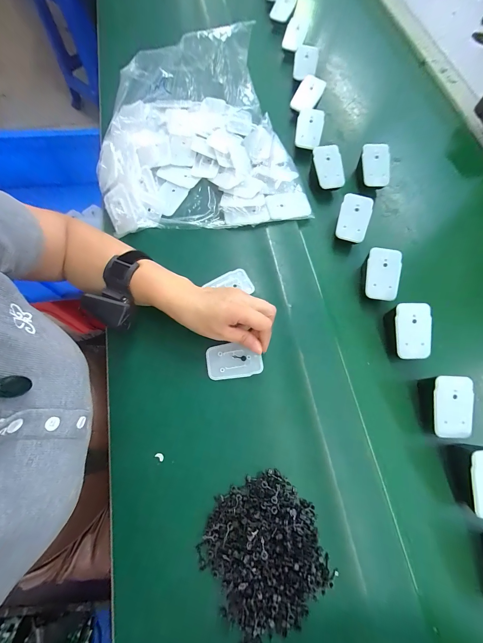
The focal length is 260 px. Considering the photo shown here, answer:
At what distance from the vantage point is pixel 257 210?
392 mm

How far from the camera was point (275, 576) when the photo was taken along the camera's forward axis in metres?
0.253

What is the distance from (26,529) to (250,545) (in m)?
0.197

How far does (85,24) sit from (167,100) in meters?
0.898

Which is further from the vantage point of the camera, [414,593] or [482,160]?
[482,160]

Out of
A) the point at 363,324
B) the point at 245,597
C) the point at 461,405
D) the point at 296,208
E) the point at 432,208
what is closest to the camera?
the point at 245,597

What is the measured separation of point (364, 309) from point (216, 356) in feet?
0.724

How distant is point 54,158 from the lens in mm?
637

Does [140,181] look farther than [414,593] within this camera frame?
Yes

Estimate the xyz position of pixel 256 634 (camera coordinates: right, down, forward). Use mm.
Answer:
(14, 294, 243)

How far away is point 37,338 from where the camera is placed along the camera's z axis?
0.756ft

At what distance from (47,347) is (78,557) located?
32.9cm

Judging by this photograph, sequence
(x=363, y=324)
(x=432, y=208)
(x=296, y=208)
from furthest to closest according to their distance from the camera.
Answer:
(x=432, y=208), (x=296, y=208), (x=363, y=324)

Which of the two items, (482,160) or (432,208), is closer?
(482,160)

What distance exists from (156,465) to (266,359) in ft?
0.594

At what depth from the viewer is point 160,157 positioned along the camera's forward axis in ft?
1.368

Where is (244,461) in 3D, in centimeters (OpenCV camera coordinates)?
(0.3, 16.3, 29.9)

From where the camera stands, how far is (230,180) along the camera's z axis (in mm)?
402

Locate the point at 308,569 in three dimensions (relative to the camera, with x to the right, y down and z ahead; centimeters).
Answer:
(6.6, 24.4, 25.5)

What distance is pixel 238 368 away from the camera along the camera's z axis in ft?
1.073

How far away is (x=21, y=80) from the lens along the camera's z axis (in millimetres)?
1213

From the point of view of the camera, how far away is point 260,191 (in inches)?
15.88

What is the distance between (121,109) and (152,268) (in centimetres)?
35.8
